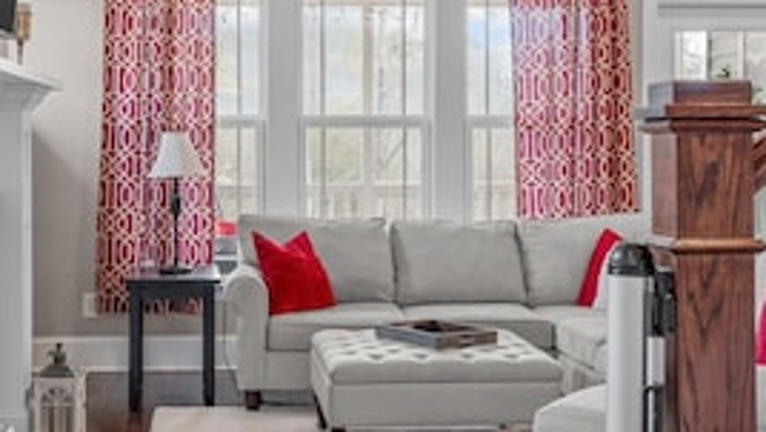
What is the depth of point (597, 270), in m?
6.11
